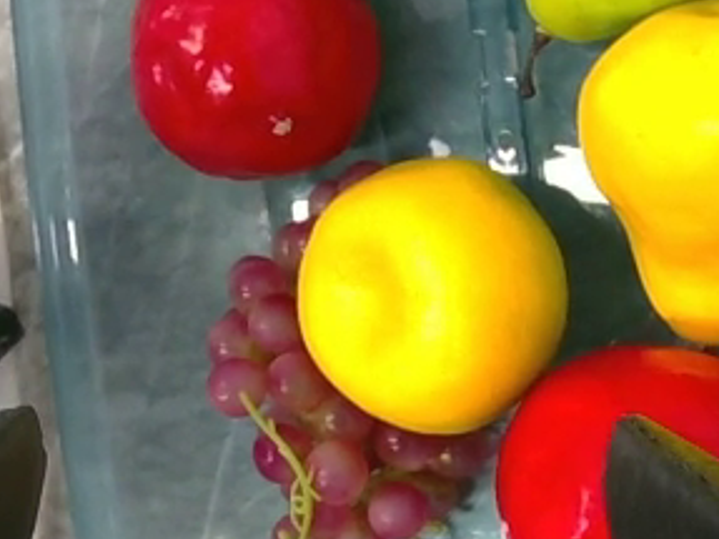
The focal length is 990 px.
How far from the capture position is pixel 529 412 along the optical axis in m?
0.246

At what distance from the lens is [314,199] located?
1.048ft

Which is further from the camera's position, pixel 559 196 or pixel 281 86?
pixel 559 196

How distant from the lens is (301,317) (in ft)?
0.905

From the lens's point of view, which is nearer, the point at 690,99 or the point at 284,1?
the point at 690,99

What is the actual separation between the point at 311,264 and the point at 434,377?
0.048m

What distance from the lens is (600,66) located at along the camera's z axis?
249mm

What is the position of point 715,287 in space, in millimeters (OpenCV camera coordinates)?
(89, 5, 247)

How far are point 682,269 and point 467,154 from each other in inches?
3.57

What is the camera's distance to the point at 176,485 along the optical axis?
0.369 metres

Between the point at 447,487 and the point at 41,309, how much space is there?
0.190 meters

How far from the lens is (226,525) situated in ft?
1.177

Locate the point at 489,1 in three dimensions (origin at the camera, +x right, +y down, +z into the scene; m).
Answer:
(0.039, -0.080, 0.299)

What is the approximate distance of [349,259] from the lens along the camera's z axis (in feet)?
0.857

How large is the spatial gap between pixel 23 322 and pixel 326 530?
17.8cm

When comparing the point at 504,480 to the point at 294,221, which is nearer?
the point at 504,480

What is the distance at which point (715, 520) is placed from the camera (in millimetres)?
102

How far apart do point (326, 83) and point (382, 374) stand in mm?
84

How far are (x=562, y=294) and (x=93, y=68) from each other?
0.215 metres

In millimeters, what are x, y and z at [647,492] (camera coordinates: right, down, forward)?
(37, 29, 126)

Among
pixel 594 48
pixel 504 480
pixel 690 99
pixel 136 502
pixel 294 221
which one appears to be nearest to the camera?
pixel 690 99

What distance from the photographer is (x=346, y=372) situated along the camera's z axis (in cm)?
26.3

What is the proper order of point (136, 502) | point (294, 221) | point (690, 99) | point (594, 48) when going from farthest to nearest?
point (136, 502) → point (294, 221) → point (594, 48) → point (690, 99)
